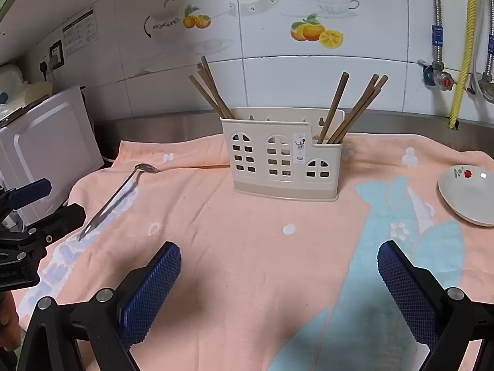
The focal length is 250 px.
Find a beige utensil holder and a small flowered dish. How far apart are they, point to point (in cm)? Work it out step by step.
Beige utensil holder: at (274, 154), depth ≈ 38.2 cm
Small flowered dish: at (473, 192), depth ≈ 37.1 cm
Difference across the image ≈ 39.9 cm
Depth difference = 38.2 - 37.1 = 1.1 cm
Distance = √(difference across the image² + depth difference²) = √(39.9² + 1.1²) = 39.9 cm
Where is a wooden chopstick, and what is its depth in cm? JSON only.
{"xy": [323, 135], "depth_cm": 34.2}
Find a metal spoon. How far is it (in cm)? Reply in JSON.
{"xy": [144, 167], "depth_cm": 48.2}
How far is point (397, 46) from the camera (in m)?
0.383
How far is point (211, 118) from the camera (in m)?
0.503
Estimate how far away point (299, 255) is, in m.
0.319
